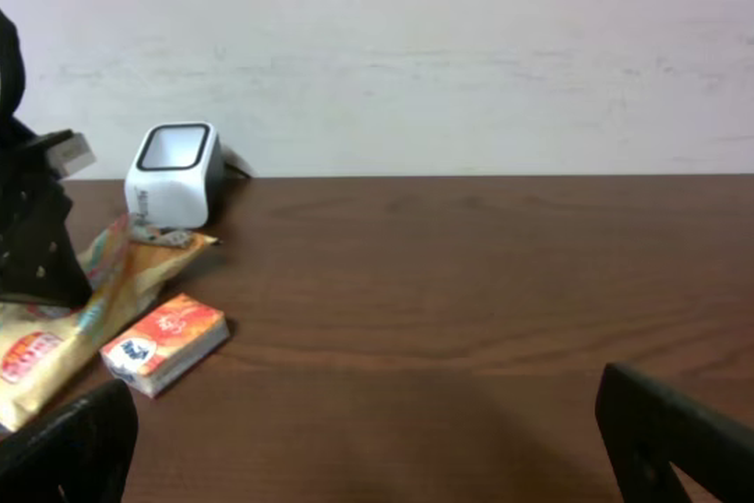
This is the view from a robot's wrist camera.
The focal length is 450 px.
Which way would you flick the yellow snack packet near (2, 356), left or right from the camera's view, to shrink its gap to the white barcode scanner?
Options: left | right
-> right
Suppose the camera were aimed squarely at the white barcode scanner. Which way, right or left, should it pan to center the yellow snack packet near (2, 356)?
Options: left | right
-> left
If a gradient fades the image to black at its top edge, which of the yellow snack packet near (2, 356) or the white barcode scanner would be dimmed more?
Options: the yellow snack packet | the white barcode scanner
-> the white barcode scanner
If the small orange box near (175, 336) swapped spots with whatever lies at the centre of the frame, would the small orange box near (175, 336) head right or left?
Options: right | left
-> right
